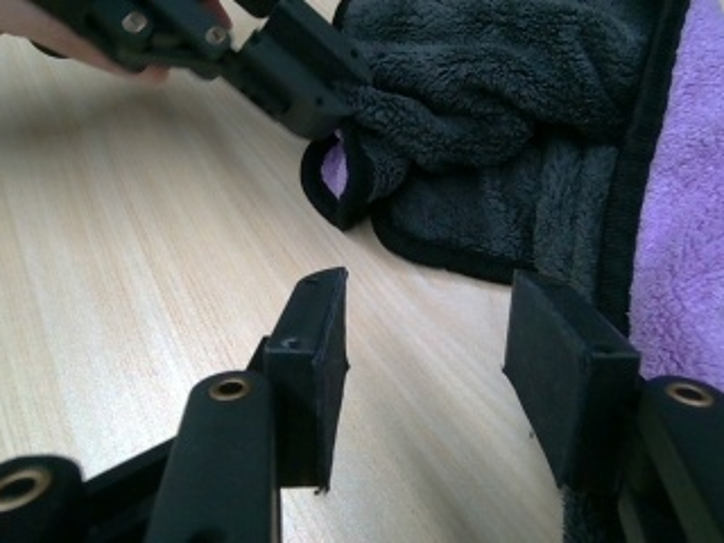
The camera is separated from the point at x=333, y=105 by 16.8cm.
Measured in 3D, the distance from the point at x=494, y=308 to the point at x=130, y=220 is 15.0cm.
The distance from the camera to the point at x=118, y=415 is 15.9cm.
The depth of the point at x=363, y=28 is 18.2cm.
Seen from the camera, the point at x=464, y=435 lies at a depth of 14.5cm.
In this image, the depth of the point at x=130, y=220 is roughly 20.6cm.
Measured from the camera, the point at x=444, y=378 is 15.5cm away.
